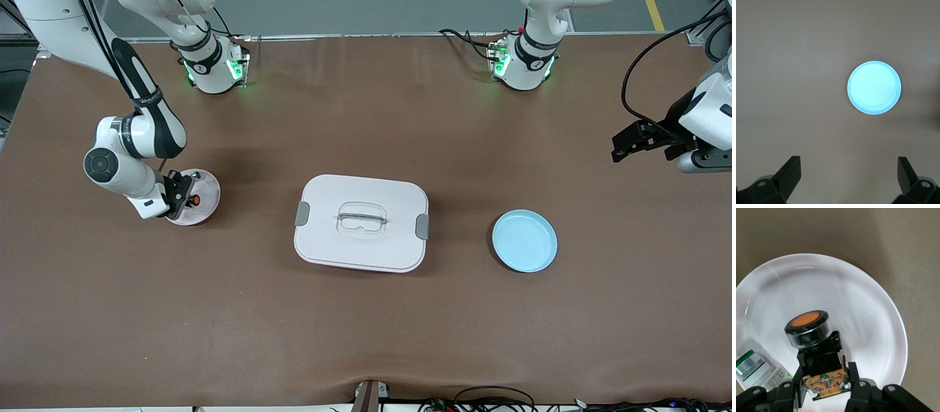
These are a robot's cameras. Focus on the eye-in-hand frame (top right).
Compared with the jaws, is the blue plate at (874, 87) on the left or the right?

Right.

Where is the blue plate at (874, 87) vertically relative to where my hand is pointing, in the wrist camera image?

Up 3.3 inches.

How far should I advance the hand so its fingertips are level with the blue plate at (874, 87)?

Roughly 17.0 inches.

